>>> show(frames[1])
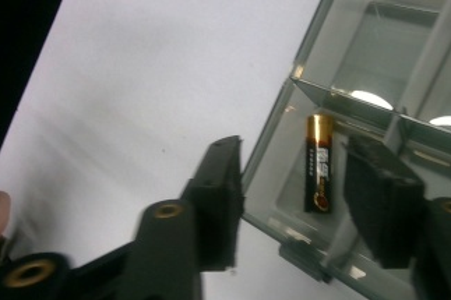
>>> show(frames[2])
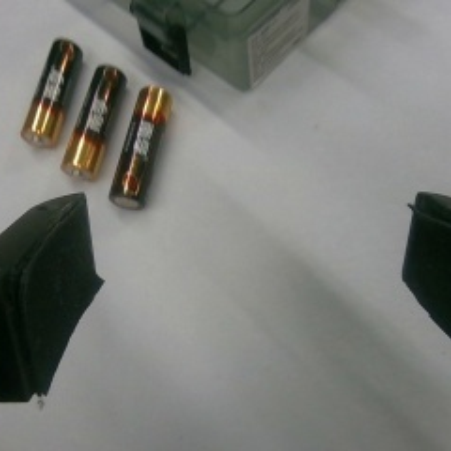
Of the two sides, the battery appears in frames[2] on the left.
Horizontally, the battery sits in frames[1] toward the right.
